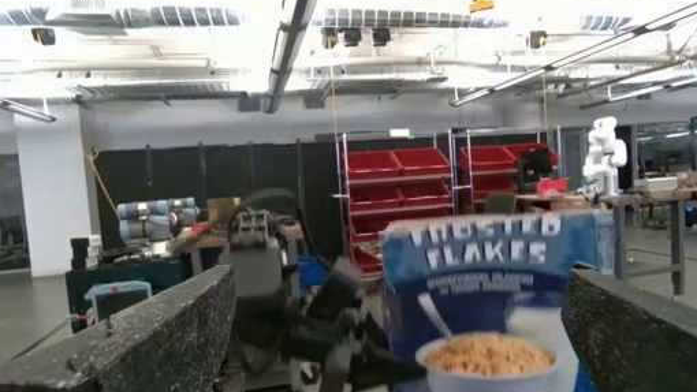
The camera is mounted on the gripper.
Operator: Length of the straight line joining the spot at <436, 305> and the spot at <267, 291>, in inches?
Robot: ~6.4 in
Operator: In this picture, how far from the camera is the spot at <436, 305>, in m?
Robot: ~0.422 m
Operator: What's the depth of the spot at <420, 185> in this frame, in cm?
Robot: ~418.3 cm
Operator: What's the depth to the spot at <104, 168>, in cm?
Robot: ~463.0 cm
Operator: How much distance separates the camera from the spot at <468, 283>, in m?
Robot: ~0.416 m
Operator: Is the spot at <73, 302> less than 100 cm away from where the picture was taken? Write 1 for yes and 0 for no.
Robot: 0
